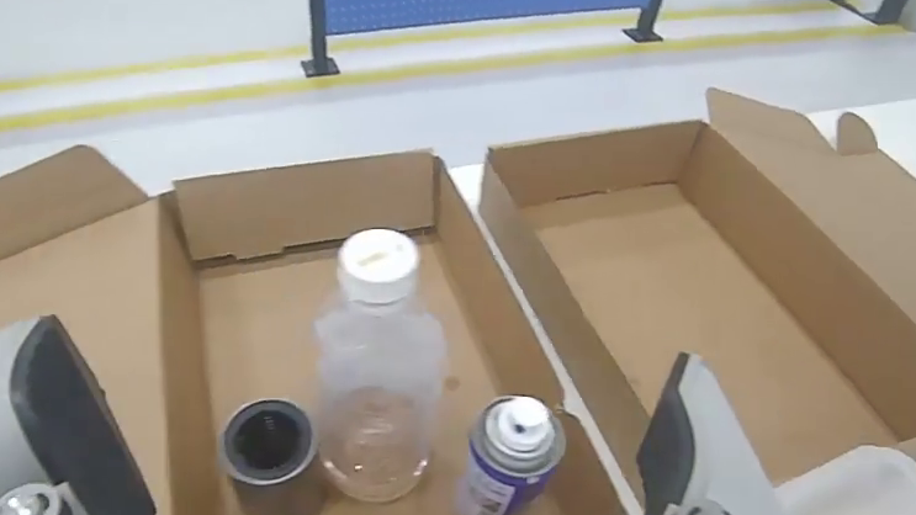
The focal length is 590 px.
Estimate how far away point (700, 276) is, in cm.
48.0
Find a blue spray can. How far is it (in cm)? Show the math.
Pixel: (508, 470)
Edge pixels: (469, 447), (543, 491)
Span in pixels = √((543 - 469)² + (491 - 447)²) = 86 px
True span ≈ 4.1 cm
Distance = focal length · true span / span in pixels = 590 · 4.1 / 86 = 28.1 cm
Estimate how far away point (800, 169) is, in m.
0.507
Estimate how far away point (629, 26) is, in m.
2.612
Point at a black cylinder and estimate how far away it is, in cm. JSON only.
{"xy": [270, 460], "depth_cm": 31.8}
